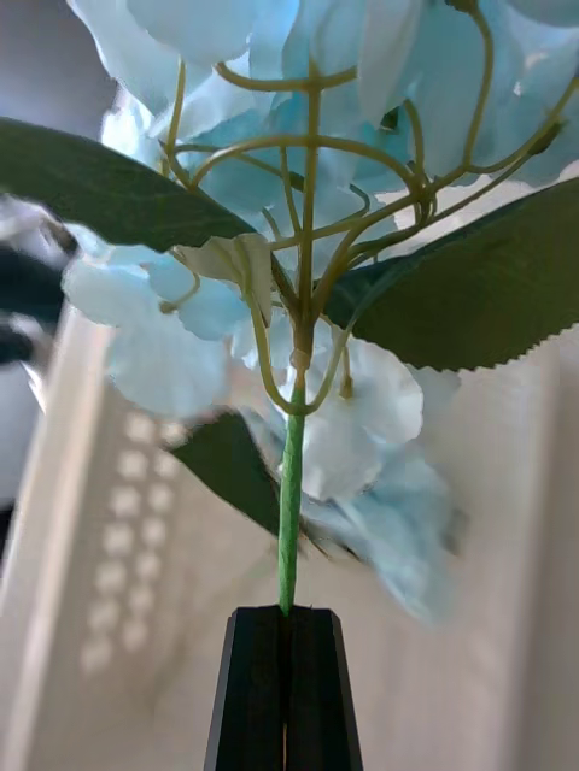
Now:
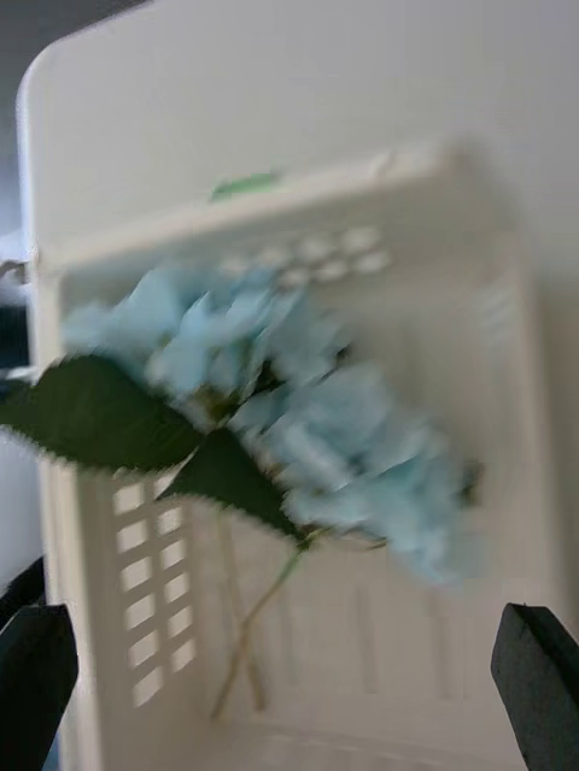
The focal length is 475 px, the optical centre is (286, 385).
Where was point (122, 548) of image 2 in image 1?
[113, 508]
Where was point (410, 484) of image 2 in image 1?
[407, 515]
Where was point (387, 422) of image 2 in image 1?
[399, 455]
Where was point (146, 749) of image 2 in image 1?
[75, 711]
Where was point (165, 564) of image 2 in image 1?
[144, 537]
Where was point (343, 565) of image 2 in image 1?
[311, 583]
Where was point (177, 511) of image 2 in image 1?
[168, 490]
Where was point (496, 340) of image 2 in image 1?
[508, 412]
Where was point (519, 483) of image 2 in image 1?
[496, 546]
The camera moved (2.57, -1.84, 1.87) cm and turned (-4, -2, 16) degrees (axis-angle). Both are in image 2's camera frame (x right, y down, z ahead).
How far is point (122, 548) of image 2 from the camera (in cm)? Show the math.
Match in image 1: (113, 508)
Lens distortion: small
Without the rotation = (113, 508) rotated by (4, 2, -16) degrees = (169, 512)
Parallax in x = 169 - 122 = 47 px
Pixels from centre = 169 - 286 = -117 px
Depth = (focal length * move right - pixels from centre * move ahead) / parallax = (475 * 2.57 - (-117) * 1.87) / 47 = (1220.75 - (-218.79)) / 47 = 1439.54 / 47 = 30.6 cm
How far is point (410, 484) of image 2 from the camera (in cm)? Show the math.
Match in image 1: (407, 515)
Lens distortion: small
Without the rotation = (407, 515) rotated by (4, 2, -16) degrees = (449, 441)
Parallax in y = 441 - 484 = -43 px
Pixels from centre = 441 - 385 = 56 px
Depth = (focal length * move down - pixels from centre * move ahead) / parallax = (475 * (-1.84) - 56 * 1.87) / (-43) = (-874 - 104.72) / (-43) = -978.72 / (-43) = 22.8 cm
